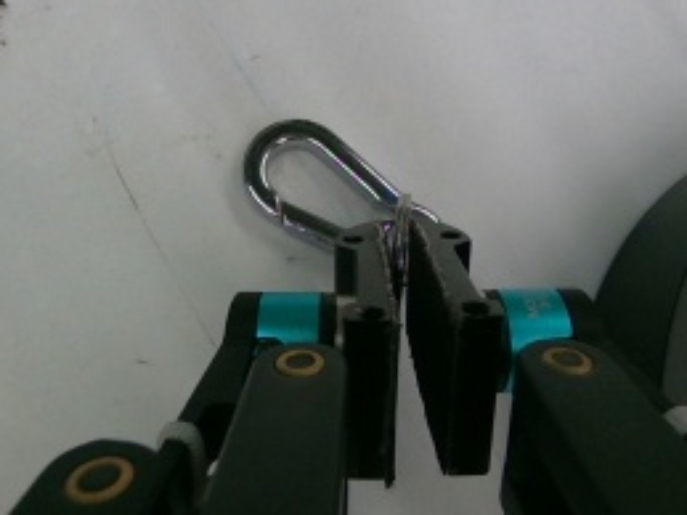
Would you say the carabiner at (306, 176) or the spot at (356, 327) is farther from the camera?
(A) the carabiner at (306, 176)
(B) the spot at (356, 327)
(A)
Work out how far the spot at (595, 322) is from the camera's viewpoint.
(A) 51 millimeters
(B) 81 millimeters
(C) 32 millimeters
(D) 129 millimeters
(B)
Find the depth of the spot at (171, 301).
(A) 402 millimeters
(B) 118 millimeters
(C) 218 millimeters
(B)
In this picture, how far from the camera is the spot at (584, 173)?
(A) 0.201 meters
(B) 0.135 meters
(B)
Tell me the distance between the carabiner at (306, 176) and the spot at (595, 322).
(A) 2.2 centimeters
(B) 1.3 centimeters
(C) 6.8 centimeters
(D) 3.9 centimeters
(C)
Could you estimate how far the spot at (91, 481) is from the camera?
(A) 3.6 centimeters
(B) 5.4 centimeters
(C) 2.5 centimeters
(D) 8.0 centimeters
(B)
